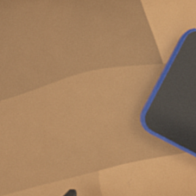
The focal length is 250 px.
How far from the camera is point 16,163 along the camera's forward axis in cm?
15.3

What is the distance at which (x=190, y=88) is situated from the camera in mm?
141

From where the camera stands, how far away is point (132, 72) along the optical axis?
150 millimetres

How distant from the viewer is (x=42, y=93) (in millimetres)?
152

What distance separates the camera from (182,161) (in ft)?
0.494
